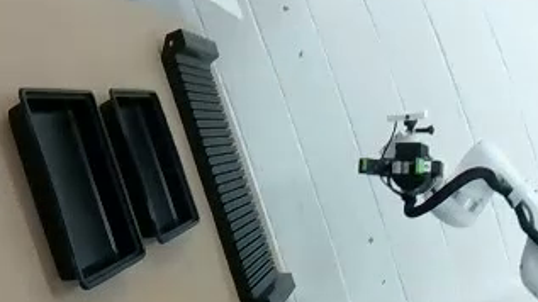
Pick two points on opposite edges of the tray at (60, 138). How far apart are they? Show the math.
True span ≈ 19.1 cm
Edge pixels: (45, 90), (106, 279)
Span in pixels = √((106 - 45)² + (279 - 90)²) = 199 px
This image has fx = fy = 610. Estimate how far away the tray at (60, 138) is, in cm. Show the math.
Depth = focal length · true span / span in pixels = 610 · 19.1 / 199 = 58.5 cm
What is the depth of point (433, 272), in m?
1.975
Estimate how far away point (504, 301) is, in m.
1.865
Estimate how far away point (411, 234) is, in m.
1.999
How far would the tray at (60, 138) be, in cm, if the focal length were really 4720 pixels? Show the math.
Depth = focal length · true span / span in pixels = 4720 · 19.1 / 199 = 453.0 cm
